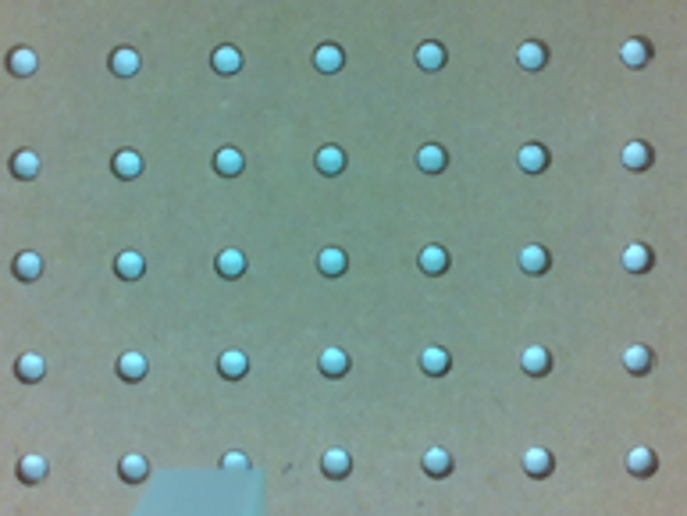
Query: More than 0.5 m between the camera and the spot at column 400, row 375? Format: JSON
Result: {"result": false}
Query: Depth reading at the spot at column 425, row 229 in meters? A rough figure will do. Format: JSON
Result: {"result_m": 0.26}
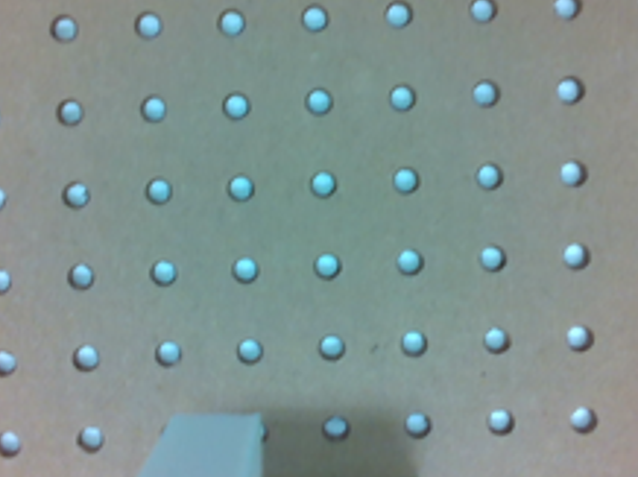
Query: More than 0.13 m between the camera and the spot at column 566, row 1? Format: JSON
Result: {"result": true}
Query: Depth reading at the spot at column 396, row 223 in meters? A rough figure will do. Format: JSON
Result: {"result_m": 0.27}
